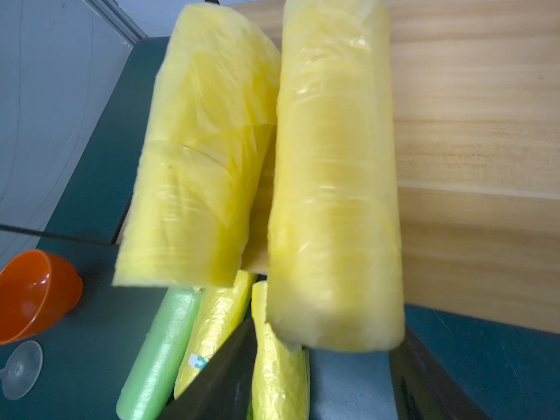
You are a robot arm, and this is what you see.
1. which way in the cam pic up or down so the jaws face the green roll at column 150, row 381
down
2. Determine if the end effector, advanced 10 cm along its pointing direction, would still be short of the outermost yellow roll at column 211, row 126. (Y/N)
N
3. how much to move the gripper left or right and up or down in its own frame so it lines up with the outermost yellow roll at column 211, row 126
left by 5.4 cm and up by 7.0 cm
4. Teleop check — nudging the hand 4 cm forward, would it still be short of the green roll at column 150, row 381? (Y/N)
Y
